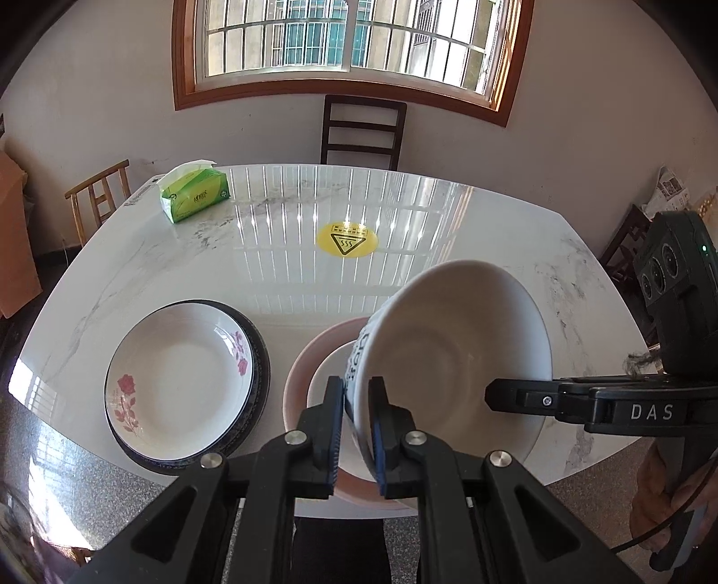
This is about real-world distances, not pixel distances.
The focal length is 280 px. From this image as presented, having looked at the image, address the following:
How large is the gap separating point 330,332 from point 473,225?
44.5 centimetres

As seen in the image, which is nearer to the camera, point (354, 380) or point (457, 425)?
point (354, 380)

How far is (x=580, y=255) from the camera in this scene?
21.02 inches

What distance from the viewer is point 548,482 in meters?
0.208

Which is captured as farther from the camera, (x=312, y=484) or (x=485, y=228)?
(x=485, y=228)

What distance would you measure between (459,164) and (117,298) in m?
1.386

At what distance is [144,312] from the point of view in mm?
303

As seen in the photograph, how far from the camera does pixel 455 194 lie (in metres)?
0.614

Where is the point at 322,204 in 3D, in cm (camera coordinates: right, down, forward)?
(-6.1, -20.4, 50.2)

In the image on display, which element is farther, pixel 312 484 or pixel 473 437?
pixel 473 437

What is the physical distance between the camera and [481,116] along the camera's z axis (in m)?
0.928

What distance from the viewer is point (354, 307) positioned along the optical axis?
0.343 meters

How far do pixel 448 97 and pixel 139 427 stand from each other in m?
1.384

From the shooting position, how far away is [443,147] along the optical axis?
107.1 centimetres

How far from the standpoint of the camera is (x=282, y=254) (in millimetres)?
396

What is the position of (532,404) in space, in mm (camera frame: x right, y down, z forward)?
(93, 49, 115)

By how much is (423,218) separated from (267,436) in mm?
463
